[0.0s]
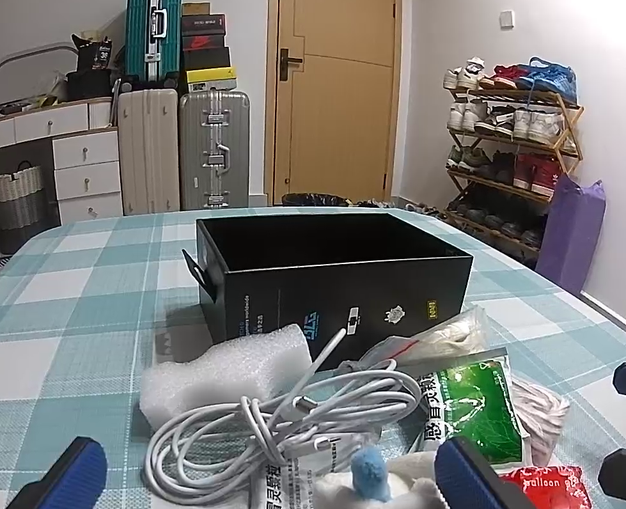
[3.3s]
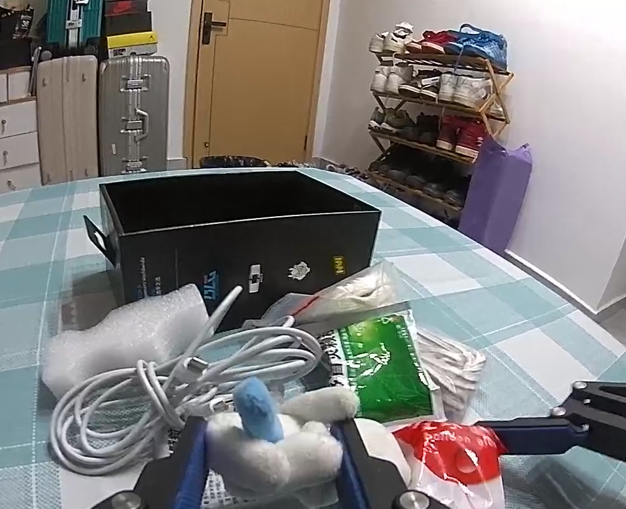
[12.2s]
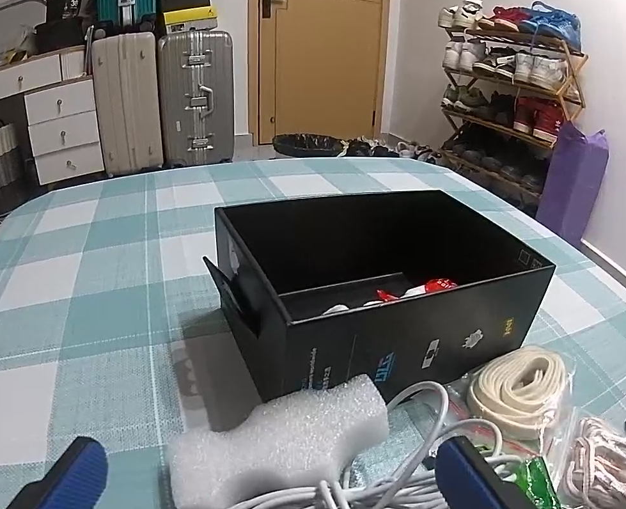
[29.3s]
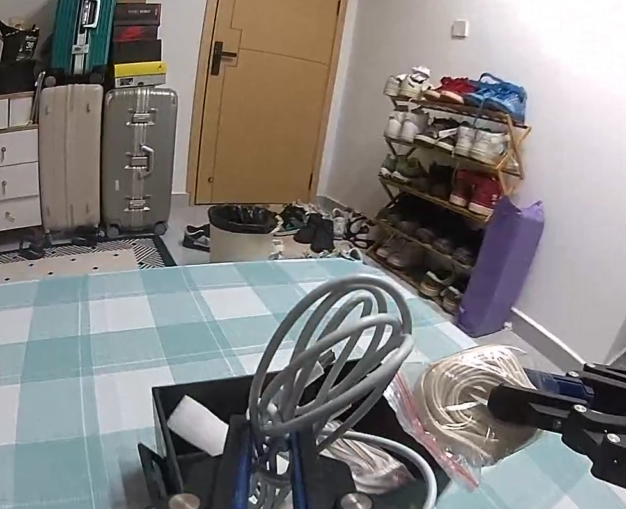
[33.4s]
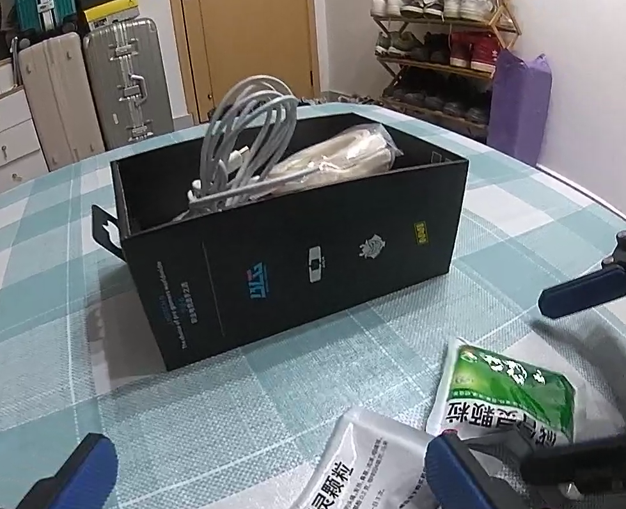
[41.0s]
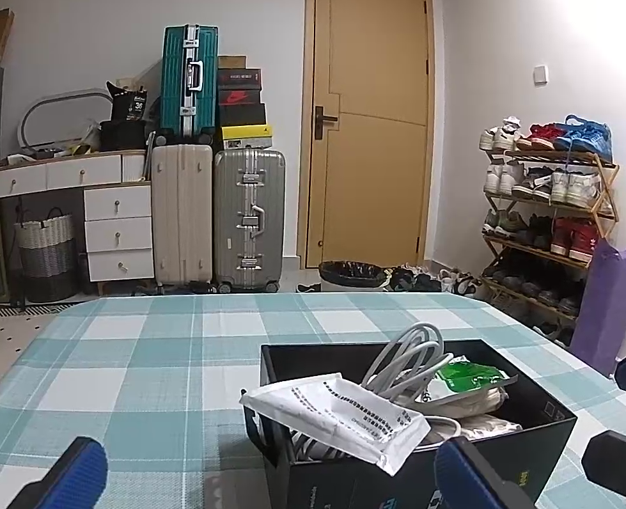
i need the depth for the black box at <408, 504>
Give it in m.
around 0.162 metres
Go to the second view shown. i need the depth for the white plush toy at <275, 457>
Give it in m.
around 0.092 metres
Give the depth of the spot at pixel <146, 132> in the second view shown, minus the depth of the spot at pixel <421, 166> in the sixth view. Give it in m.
-0.940 metres
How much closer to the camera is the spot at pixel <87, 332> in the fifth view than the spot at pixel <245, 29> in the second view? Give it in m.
2.054 metres
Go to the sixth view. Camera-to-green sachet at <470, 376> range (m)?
around 0.230 metres
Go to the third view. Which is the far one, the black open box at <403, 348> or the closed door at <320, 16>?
the closed door
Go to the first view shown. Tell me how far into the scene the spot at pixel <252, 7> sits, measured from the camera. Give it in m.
around 2.126 metres
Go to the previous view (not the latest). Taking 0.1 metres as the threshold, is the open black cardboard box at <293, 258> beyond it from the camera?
yes
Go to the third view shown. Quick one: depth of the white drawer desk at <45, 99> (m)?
around 1.420 metres
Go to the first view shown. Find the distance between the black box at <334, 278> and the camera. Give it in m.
around 0.224 metres
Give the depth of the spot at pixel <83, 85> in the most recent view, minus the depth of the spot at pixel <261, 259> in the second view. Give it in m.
1.681 metres
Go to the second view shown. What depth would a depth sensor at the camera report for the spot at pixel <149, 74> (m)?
around 1.649 metres
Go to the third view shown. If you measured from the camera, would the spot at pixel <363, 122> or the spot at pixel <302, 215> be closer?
the spot at pixel <302, 215>
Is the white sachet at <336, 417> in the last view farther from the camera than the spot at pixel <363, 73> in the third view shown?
no
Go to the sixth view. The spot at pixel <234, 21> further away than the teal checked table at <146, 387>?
yes
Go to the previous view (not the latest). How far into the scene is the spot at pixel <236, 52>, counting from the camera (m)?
around 2.266 metres
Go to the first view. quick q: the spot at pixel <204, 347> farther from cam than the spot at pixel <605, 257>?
no
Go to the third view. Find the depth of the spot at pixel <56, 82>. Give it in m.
around 1.414 metres
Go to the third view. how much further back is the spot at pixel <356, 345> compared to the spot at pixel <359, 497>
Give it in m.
around 0.041 metres
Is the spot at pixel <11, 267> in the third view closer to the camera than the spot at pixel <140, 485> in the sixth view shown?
no
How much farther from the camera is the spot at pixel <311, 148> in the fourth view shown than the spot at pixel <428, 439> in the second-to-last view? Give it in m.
2.616 metres
